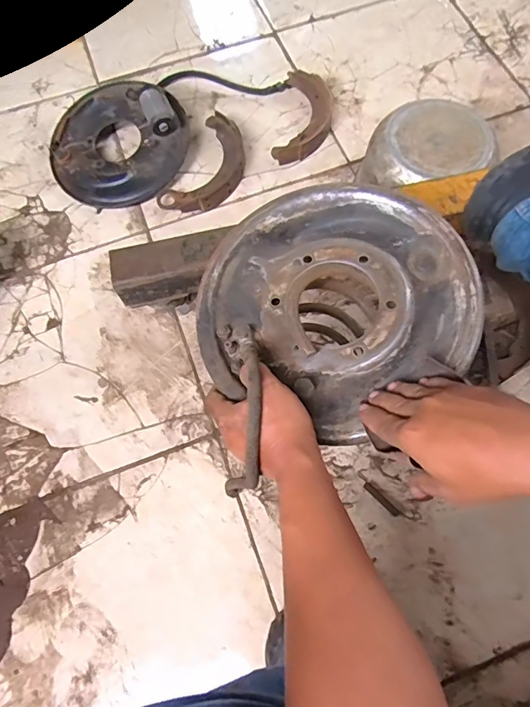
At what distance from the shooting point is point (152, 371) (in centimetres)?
76.5

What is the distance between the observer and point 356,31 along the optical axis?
1.02 meters

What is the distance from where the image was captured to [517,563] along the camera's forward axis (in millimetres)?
639

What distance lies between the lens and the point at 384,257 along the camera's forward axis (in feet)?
1.54

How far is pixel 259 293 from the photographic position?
0.48m

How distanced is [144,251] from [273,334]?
0.27m

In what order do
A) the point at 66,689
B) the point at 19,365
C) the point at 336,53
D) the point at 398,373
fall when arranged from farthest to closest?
the point at 336,53, the point at 19,365, the point at 66,689, the point at 398,373

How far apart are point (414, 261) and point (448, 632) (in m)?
0.48

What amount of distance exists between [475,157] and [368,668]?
0.73m

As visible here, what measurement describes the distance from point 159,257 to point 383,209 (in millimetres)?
308

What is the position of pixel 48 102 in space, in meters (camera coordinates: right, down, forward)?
(-0.443, -0.512, 0.959)

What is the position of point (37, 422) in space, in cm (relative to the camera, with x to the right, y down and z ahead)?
(-35.8, 10.9, 73.9)

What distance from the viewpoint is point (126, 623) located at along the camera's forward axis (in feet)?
2.08

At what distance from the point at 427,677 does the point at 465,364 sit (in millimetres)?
248

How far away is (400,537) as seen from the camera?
0.65 meters

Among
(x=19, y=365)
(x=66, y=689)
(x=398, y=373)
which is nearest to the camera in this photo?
(x=398, y=373)

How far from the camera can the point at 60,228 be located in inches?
34.08

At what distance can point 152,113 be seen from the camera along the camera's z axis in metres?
0.84

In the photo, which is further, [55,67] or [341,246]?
[55,67]

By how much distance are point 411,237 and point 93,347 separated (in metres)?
0.54

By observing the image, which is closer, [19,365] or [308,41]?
[19,365]

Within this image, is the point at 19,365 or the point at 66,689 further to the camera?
the point at 19,365

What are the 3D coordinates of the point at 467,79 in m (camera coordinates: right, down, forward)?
(0.415, -0.562, 0.959)
